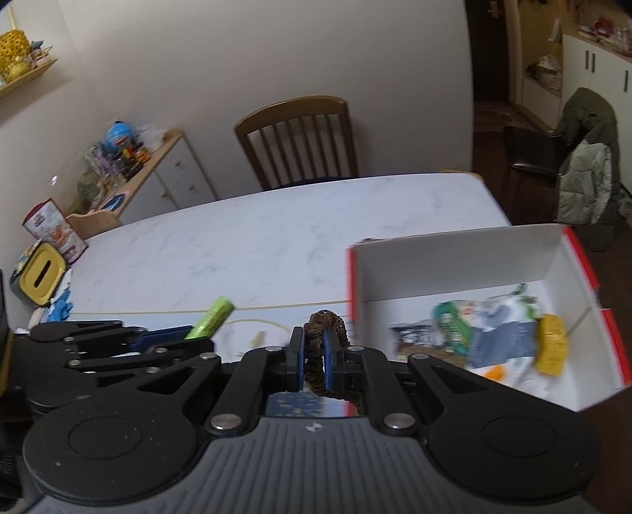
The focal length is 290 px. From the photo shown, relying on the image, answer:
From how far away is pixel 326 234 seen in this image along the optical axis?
1.662ft

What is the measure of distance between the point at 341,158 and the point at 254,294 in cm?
87.0

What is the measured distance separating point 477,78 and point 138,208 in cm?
290.4

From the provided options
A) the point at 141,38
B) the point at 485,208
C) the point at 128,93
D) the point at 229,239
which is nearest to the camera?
the point at 485,208

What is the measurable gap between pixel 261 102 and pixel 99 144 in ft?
2.521

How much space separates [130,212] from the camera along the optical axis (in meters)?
0.841

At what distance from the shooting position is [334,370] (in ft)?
0.308

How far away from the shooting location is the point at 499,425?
0.156 feet

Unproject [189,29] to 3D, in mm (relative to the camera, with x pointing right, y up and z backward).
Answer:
(-482, 917, -809)

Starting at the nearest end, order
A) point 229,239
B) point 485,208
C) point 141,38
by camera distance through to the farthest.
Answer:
1. point 485,208
2. point 229,239
3. point 141,38

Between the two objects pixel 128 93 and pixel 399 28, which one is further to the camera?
pixel 128 93

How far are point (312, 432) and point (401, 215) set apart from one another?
0.478m

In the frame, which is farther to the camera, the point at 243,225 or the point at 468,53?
the point at 468,53

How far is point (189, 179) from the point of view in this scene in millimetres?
1216

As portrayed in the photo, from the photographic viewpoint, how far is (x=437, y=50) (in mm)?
849

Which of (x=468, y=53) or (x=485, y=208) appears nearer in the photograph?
(x=485, y=208)

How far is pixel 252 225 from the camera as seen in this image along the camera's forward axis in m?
0.577

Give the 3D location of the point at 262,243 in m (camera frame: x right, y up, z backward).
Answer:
(-0.092, 0.038, -0.535)

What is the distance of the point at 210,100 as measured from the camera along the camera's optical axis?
3.484 ft

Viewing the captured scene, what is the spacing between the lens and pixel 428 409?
0.067 meters

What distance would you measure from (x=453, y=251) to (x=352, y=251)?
12.0 centimetres

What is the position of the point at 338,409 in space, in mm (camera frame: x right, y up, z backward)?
(30, -169, -313)

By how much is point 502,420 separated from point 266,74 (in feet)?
4.066
